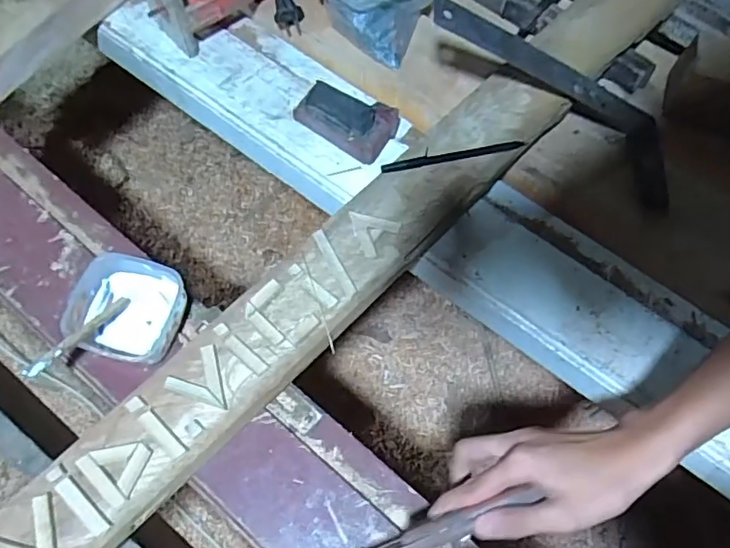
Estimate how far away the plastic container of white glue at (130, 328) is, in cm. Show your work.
Opposite edges: (72, 291), (180, 328)
Actual span ≈ 10.7 cm
Span in the image = √((180 - 72)² + (328 - 291)²) = 114 px
Focal length ≈ 540 px
Distance = focal length × actual span / span in the image = 540 × 10.7 / 114 = 50.7 cm
